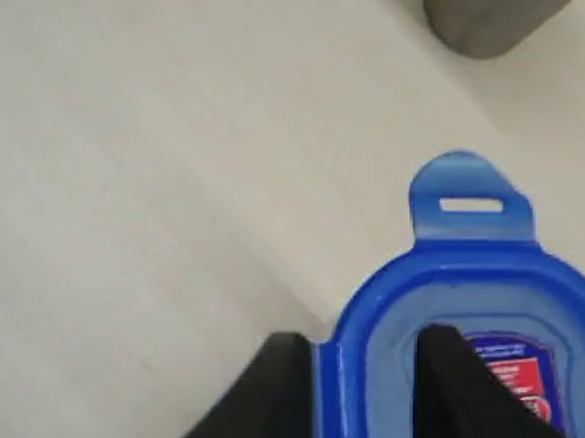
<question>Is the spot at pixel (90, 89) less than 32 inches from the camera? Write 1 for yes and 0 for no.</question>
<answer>1</answer>
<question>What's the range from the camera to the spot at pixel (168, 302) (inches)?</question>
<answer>13.9 inches</answer>
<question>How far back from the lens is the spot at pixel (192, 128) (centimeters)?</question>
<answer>37.8 centimeters</answer>
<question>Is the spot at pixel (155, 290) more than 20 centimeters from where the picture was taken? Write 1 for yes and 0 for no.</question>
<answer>1</answer>
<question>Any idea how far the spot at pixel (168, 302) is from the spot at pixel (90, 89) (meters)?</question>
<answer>0.107 meters</answer>
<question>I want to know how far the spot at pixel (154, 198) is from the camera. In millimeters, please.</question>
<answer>364 millimeters</answer>
